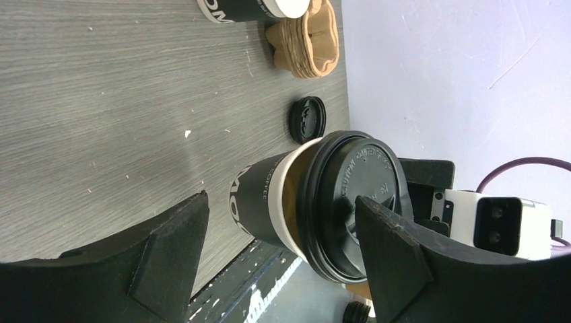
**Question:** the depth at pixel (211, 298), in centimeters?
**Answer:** 38cm or so.

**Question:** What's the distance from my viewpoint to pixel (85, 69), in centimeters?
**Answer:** 24cm from the camera.

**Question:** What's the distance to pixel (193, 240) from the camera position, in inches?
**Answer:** It's about 5in away.

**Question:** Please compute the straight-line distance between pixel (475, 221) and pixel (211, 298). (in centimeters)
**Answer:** Best guess: 32cm.

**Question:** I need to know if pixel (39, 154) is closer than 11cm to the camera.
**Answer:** No

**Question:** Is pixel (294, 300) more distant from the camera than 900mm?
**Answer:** No

